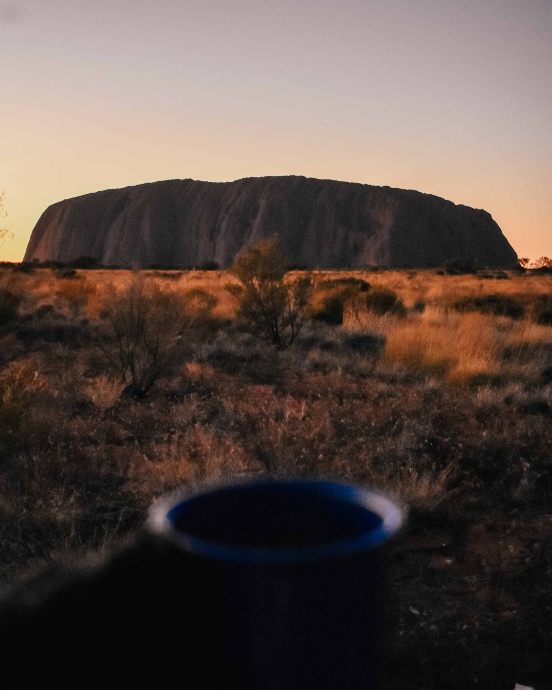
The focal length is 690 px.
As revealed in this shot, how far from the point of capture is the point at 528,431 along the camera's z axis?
6824 mm

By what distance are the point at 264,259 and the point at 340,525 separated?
13.0m

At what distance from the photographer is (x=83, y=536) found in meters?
4.21

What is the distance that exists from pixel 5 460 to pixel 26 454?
0.65 feet

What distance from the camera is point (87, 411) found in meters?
8.09

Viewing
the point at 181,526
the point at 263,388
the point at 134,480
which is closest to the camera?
the point at 181,526

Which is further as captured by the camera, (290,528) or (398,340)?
(398,340)

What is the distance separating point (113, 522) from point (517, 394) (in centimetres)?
602

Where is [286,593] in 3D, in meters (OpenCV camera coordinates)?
(0.02, 0.54, 1.48)

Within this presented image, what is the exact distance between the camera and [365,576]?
157 cm

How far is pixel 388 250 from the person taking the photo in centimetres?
7862

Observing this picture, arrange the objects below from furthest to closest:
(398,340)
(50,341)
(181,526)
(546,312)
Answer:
1. (546,312)
2. (50,341)
3. (398,340)
4. (181,526)

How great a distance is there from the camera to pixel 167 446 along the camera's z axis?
21.0 ft

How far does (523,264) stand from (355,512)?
269 feet

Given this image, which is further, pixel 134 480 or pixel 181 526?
pixel 134 480

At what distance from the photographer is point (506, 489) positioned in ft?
17.5

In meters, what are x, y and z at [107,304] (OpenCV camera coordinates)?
(-2.38, -0.58, 9.70)

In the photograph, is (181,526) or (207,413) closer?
(181,526)

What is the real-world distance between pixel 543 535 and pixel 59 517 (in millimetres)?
3080

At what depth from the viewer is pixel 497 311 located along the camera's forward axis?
20.5 meters

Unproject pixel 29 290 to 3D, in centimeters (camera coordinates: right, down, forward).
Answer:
(-1070, -235, 2977)

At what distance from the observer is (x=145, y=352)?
32.6 feet

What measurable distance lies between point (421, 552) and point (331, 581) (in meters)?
2.81
